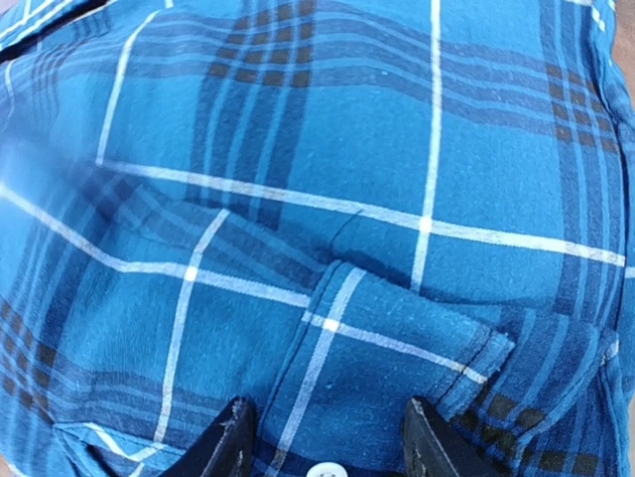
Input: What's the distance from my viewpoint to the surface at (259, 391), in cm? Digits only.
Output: 9.2
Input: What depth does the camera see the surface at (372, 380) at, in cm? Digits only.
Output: 9.0
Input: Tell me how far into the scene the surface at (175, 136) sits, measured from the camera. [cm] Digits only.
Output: 10.9
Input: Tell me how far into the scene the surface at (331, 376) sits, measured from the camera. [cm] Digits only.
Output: 9.0
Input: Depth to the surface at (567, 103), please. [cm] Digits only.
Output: 9.7
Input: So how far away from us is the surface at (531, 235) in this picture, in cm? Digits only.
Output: 9.4
